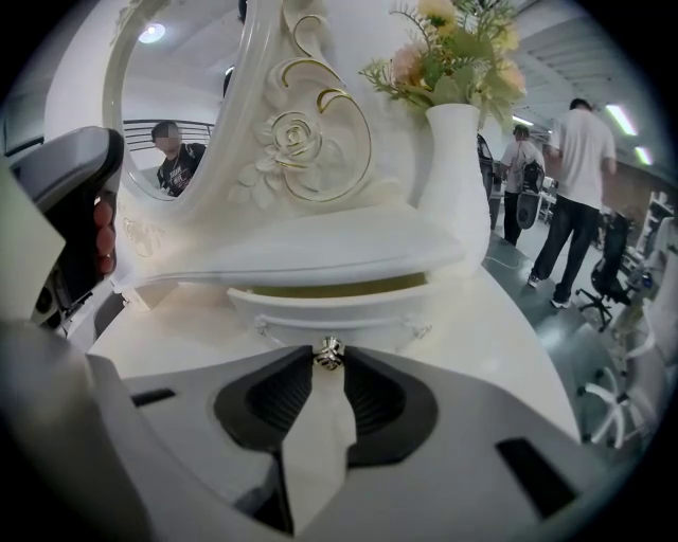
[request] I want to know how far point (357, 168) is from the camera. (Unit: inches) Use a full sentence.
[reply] From where the picture was taken, point (357, 168) is about 6.7 inches away.
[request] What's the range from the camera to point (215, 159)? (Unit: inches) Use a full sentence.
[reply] Relative to the camera, point (215, 159) sits at a depth of 6.4 inches.
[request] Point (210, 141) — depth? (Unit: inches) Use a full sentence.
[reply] The depth of point (210, 141) is 5.8 inches.
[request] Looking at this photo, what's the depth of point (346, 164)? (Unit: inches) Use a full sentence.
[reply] The distance between the camera and point (346, 164) comes out to 6.7 inches.
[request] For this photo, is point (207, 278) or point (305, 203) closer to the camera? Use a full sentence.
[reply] Measured from the camera, the closer of point (207, 278) and point (305, 203) is point (207, 278).
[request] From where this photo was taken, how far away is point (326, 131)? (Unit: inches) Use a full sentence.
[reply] Point (326, 131) appears at a camera distance of 5.8 inches.
